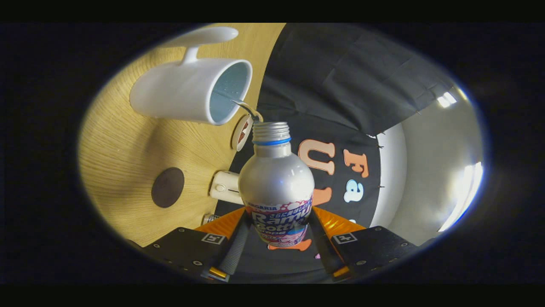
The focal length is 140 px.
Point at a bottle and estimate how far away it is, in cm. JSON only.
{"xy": [275, 177], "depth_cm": 9.5}
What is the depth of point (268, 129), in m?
0.094
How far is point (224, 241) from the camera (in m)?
0.068
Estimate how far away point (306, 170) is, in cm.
10.8
